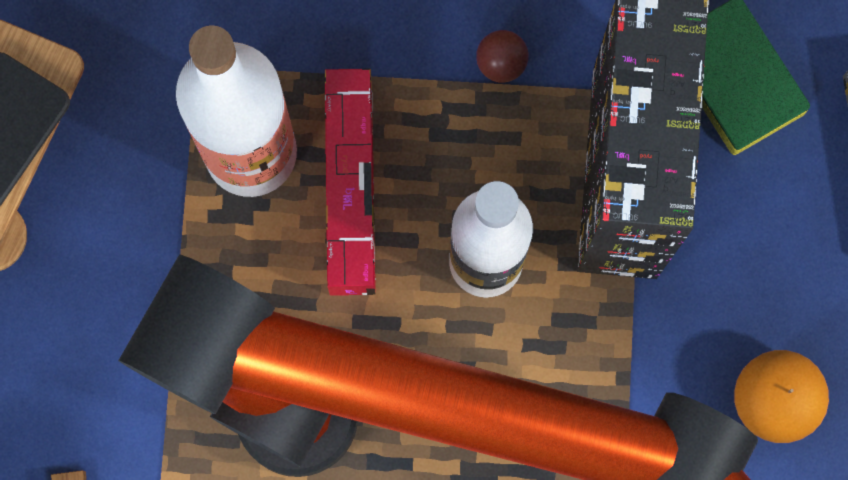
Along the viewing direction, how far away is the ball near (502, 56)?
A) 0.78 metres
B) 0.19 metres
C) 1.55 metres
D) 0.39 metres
C)
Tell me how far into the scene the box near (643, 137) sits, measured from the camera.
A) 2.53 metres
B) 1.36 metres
B)
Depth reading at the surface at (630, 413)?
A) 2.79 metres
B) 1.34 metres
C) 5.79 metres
B)
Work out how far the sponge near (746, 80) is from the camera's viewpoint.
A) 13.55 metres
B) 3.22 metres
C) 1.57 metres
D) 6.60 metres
C)
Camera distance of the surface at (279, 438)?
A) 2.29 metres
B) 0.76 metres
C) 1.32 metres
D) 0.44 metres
C)
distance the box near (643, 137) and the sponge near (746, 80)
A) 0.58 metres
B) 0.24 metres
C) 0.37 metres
B)
